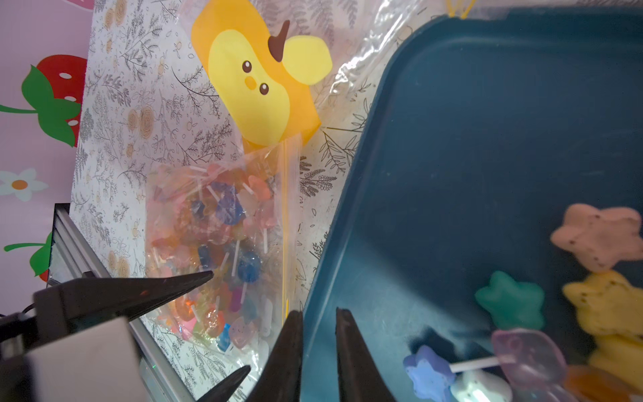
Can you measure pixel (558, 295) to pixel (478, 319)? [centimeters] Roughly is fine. 3
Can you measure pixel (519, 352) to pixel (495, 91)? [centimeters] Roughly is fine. 11
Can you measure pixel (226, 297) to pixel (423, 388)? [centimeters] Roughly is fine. 16
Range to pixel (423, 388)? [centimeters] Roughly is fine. 11
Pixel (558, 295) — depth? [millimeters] 99
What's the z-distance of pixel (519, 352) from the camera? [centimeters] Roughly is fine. 10
